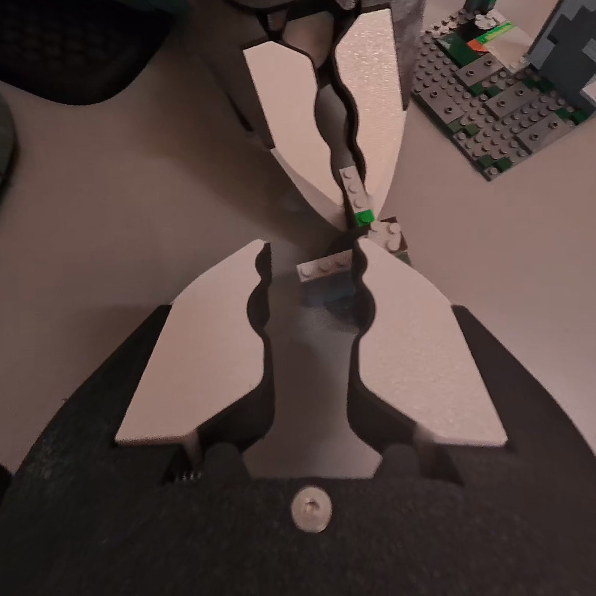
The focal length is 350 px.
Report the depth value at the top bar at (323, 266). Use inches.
5.9 inches
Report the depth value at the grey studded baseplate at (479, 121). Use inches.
8.7 inches
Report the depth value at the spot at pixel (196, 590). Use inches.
1.8 inches
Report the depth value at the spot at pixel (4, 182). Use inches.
10.0 inches
